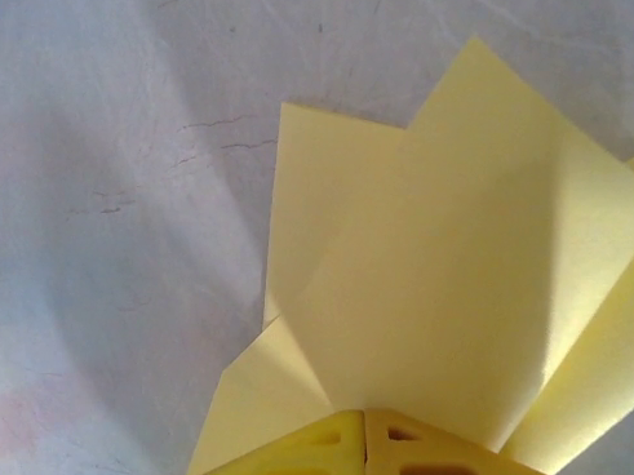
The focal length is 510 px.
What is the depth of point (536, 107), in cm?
6.5
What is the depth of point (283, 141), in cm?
9.2
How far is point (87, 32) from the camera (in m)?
0.12
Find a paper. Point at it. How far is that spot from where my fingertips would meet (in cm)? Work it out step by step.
Where the fingertips would meet: pixel (366, 439), depth ~ 9.3 cm
Paper: pixel (471, 262), depth ~ 7.4 cm
Forward = object depth - fingertip depth = 7.4 - 9.3 = -1.9 cm
Right of the fingertips ~ 1.5 cm
Down from the fingertips ~ -3.3 cm
Distance = sqrt(forward**2 + right**2 + down**2) = sqrt((-1.9)**2 + 1.5**2 + (-3.3)**2) = 4.1 cm
